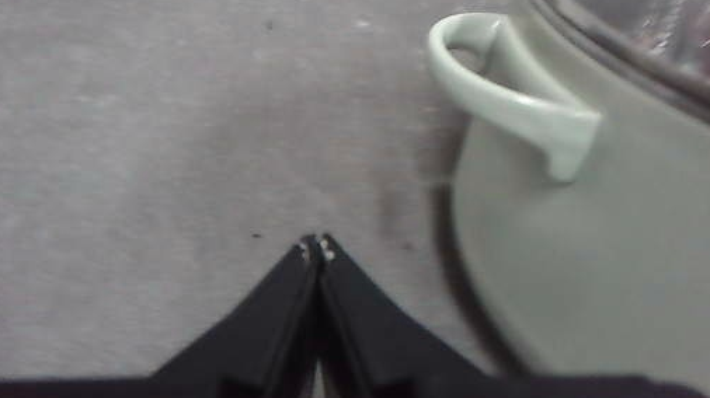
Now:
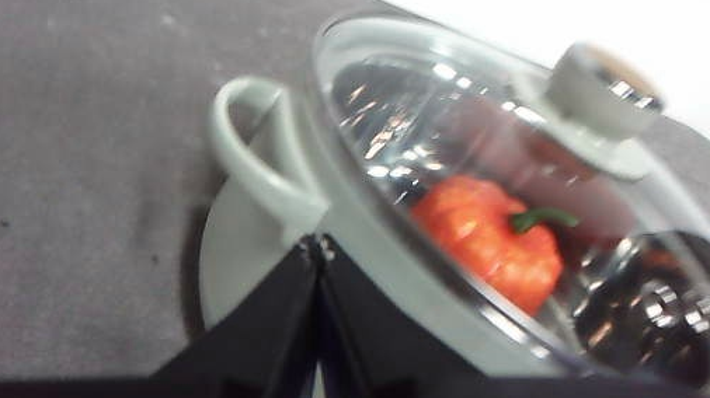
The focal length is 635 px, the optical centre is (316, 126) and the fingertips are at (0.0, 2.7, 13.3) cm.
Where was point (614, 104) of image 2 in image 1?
out of view
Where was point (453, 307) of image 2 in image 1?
out of view
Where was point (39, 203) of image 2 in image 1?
[284, 211]
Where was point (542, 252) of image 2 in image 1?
out of view
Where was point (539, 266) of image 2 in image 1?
out of view
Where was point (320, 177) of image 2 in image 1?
[580, 87]
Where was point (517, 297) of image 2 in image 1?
out of view
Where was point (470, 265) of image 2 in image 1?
out of view
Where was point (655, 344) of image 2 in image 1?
out of view
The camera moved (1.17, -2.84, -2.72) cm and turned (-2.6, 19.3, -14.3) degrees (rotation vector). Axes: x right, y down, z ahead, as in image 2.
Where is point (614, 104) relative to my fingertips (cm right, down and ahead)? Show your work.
Match in image 1: out of view, so can't triangulate
Depth ≈ 25.5 cm
Right of the camera = (x - centre x) × depth / focal length = (614 - 316) × 25.5 / 635 = 12.0 cm
Down from the camera = (y - centre y) × depth / focal length = (104 - 126) × 25.5 / 635 = -0.9 cm
Offset = (right, down, depth) - fingertips = (12.0, -0.9, 25.5) - (0.0, 2.7, 13.3) = (12.0, -3.6, 12.2) cm
Would the fingertips close on that exact spot? no
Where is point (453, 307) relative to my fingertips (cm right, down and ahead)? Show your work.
Match in image 1: out of view, so can't triangulate
Depth ≈ 20.0 cm
Right of the camera = (x - centre x) × depth / focal length = (453 - 316) × 20.0 / 635 = 4.3 cm
Down from the camera = (y - centre y) × depth / focal length = (307 - 126) × 20.0 / 635 = 5.7 cm
Offset = (right, down, depth) - fingertips = (4.3, 5.7, 20.0) - (0.0, 2.7, 13.3) = (4.3, 3.0, 6.7) cm
Would the fingertips close on that exact spot? no
